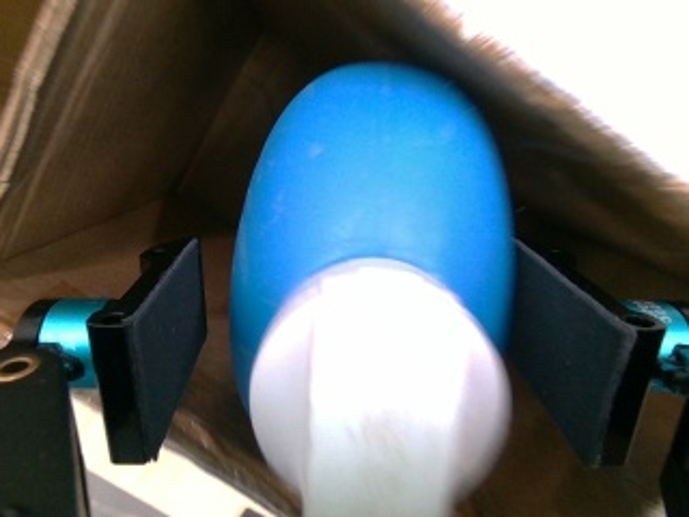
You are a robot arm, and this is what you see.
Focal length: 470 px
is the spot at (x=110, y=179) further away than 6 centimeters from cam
yep
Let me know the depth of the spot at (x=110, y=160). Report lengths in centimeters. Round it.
about 14 centimeters
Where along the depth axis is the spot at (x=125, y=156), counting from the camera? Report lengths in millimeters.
about 147 millimeters
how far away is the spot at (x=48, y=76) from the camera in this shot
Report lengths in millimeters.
about 84 millimeters
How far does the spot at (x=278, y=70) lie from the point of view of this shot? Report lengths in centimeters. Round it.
about 22 centimeters
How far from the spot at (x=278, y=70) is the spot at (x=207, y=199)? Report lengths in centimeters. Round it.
about 7 centimeters
